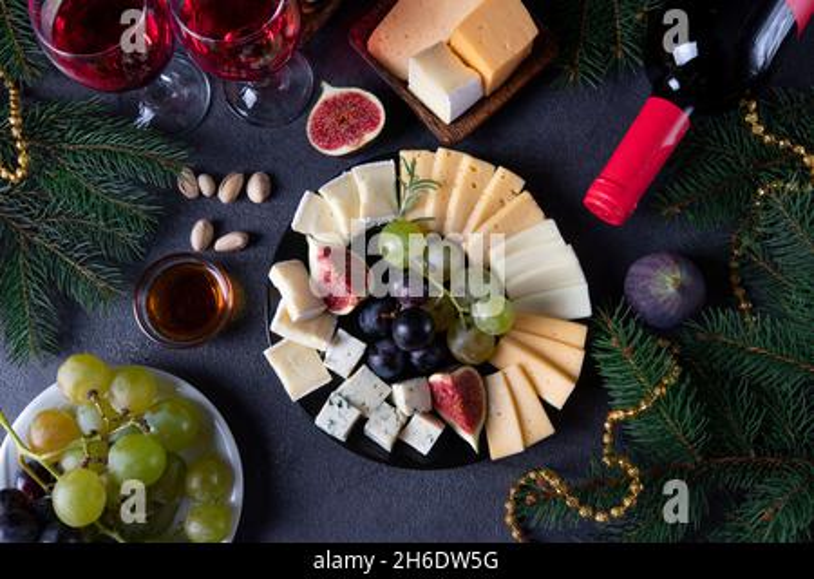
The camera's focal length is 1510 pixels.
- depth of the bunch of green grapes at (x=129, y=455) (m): 1.12
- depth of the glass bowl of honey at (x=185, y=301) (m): 1.23
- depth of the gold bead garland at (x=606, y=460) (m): 1.15
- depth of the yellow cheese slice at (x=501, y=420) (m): 1.19
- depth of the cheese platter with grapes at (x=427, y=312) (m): 1.17
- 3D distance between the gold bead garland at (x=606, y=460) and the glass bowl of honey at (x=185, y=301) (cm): 36
